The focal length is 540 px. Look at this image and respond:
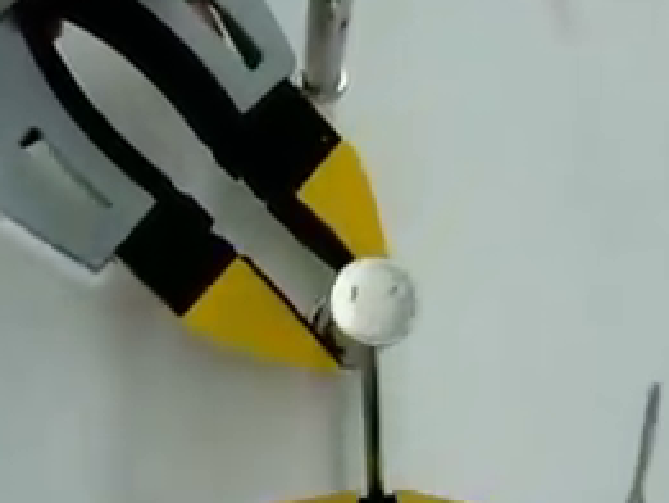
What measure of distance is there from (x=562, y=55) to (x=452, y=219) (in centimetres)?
9.5

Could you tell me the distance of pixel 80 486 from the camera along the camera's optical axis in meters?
0.156

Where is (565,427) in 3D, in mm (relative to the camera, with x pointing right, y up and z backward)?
(80, -62, -172)

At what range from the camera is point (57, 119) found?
0.104 m

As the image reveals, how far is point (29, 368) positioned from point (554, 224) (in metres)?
0.195

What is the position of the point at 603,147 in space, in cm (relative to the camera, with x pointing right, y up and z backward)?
(10.9, 4.3, -19.9)

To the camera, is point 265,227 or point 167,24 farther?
point 265,227

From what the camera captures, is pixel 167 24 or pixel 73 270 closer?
pixel 167 24

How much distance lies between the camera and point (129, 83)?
7.50 inches

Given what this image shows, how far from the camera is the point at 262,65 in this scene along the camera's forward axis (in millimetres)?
126

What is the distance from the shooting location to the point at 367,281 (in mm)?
119

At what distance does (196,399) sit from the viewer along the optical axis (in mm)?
166

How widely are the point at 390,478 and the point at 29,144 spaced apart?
0.142 meters

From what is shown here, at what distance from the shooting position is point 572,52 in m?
0.210

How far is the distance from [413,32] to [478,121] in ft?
0.150

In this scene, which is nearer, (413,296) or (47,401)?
(413,296)

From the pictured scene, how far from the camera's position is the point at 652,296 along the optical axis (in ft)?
0.609
